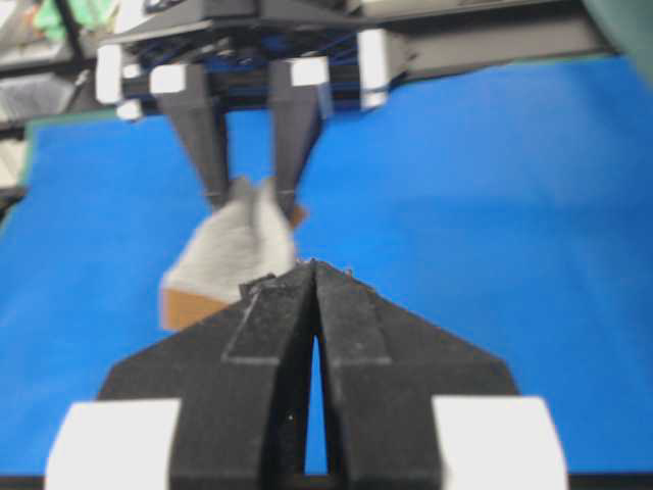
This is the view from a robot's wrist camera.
Let me know the depth of point [183, 48].
[a] 0.60 m
[b] 0.35 m
b
Which is farther out, point [224, 196] or point [15, 191]?
[a] point [15, 191]
[b] point [224, 196]
a
Please determine whether point [147, 342] is closer to the camera than point [584, 425].
[a] No
[b] Yes
a
does the camera sit more than 1 m from point [119, 139]
[a] No
[b] Yes
a
If I'm looking through this camera, how far away is point [116, 52]?
[a] 0.66 m
[b] 0.36 m
b
